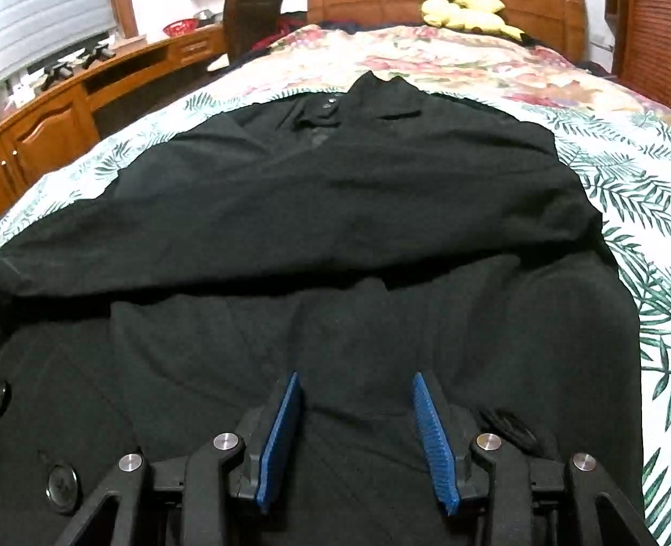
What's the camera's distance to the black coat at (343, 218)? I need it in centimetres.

about 16 cm

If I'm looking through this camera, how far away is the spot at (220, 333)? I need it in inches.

about 5 in

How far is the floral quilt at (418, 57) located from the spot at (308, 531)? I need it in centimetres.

about 112 cm

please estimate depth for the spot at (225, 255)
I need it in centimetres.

about 15 cm

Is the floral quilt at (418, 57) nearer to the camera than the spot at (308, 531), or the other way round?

the spot at (308, 531)

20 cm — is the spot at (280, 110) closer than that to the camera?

no

